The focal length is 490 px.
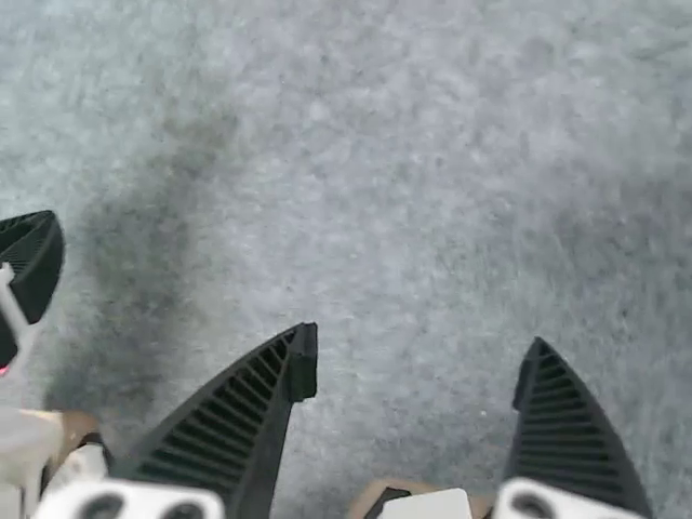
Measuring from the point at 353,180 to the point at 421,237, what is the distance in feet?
0.164

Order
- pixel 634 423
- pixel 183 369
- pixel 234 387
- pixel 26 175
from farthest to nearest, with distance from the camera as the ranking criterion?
1. pixel 26 175
2. pixel 183 369
3. pixel 634 423
4. pixel 234 387

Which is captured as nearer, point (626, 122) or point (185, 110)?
point (626, 122)

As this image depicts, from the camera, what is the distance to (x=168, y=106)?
29.2 cm

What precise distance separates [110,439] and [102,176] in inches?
6.11

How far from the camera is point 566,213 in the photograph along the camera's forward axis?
10.10 inches

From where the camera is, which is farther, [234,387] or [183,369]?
[183,369]

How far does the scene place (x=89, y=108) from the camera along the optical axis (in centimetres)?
30.0

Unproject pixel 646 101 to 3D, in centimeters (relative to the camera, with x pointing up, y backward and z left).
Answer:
(8.3, -25.5, -15.1)

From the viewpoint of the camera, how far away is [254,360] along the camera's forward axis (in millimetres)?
113

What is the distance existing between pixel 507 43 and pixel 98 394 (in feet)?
1.002

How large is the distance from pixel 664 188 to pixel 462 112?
4.35 inches

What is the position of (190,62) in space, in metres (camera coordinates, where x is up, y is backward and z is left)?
(0.118, -0.292, 0.099)

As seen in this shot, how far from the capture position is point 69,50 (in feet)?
0.999

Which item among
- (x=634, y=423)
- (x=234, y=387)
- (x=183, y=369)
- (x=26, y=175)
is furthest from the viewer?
(x=26, y=175)

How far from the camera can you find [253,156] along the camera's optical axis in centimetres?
28.3

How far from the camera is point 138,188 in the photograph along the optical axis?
292 mm

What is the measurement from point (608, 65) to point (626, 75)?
0.011m

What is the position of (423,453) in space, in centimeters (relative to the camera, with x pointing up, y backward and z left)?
(-10.3, -25.9, -3.6)

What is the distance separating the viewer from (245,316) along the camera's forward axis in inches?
10.92

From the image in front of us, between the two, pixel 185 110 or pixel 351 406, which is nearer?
pixel 351 406

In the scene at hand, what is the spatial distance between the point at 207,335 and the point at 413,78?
0.187 m

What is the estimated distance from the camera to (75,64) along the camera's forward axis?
30.3cm
